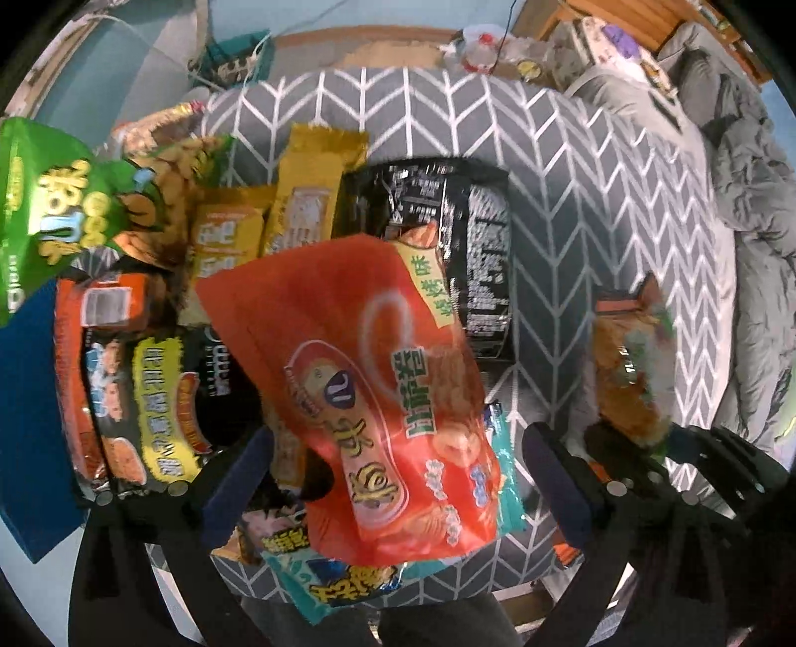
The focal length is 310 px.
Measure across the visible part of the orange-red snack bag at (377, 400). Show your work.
Real span ≈ 7.4 cm
Endpoints: (292, 433), (475, 363)
Apparent span = √((475 - 292)² + (433 - 363)²) = 196 px
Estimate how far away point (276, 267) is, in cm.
9.8
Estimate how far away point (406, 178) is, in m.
0.120
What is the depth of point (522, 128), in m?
0.150
